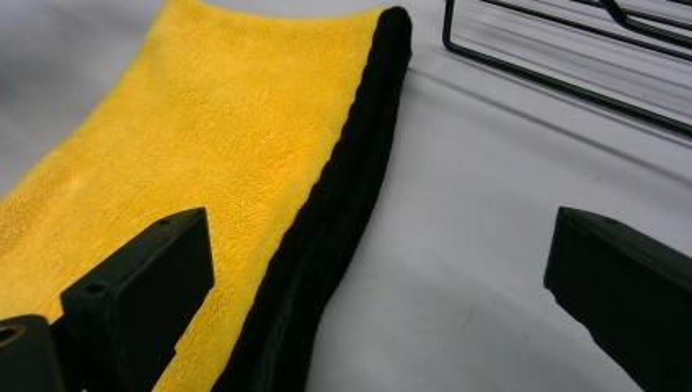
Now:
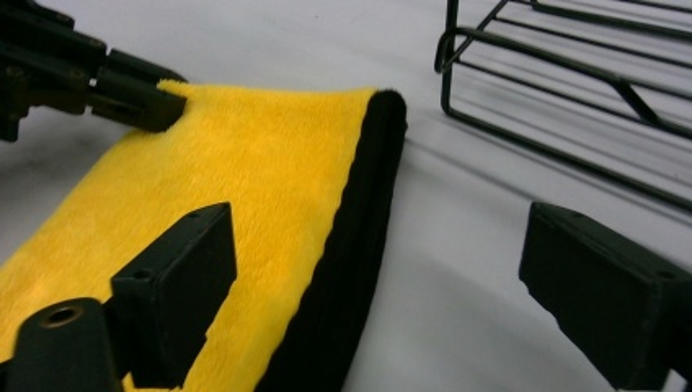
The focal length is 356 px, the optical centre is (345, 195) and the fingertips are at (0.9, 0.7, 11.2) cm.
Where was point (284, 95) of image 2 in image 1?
[299, 21]
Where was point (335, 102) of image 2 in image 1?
[347, 23]
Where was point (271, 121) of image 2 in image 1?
[287, 45]
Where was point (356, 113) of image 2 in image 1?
[367, 30]
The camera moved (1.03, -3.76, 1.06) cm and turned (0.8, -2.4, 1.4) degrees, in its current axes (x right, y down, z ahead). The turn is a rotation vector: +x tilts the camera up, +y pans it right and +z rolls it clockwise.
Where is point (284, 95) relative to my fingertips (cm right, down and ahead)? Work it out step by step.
In image 1: (299, 21)
Lens distortion: small
Without the rotation = (299, 21) rotated by (-0.8, 2.4, -1.4) degrees = (310, 29)
Disparity in y = 29 - 95 = -66 px
Pixels from centre = 29 - 195 = -166 px
Depth = (focal length * move down - pixels from centre * move ahead) / disparity = (356 * (-3.76) - (-166) * 1.06) / (-66) = (-1338.56 - (-175.96)) / (-66) = -1162.6 / (-66) = 17.6 cm
Right of the camera = (x - centre x) * depth / focal length = (284 - 345) * 17.6 / 356 = -3.0 cm
Down from the camera = (y - centre y) * depth / focal length = (95 - 195) * 17.6 / 356 = -4.9 cm
From the fingertips = (right, down, depth) - fingertips = (-3.0, -4.9, 17.6) - (0.9, 0.7, 11.2) = (-3.9, -5.6, 6.4) cm
If I closed now, would that point be between the fingertips? no
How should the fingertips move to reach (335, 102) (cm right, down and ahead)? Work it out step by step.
In image 1: (347, 23)
Lens distortion: small
Without the rotation = (347, 23) rotated by (-0.8, 2.4, -1.4) degrees = (358, 29)
Disparity in y = 29 - 102 = -73 px
Pixels from centre = 29 - 195 = -166 px
Depth = (focal length * move down - pixels from centre * move ahead) / disparity = (356 * (-3.76) - (-166) * 1.06) / (-73) = (-1338.56 - (-175.96)) / (-73) = -1162.6 / (-73) = 15.9 cm
Right of the camera = (x - centre x) * depth / focal length = (335 - 345) * 15.9 / 356 = -0.4 cm
Down from the camera = (y - centre y) * depth / focal length = (102 - 195) * 15.9 / 356 = -4.2 cm
From the fingertips = (right, down, depth) - fingertips = (-0.4, -4.2, 15.9) - (0.9, 0.7, 11.2) = (-1.3, -4.9, 4.7) cm
If I closed now, would that point be between the fingertips? no
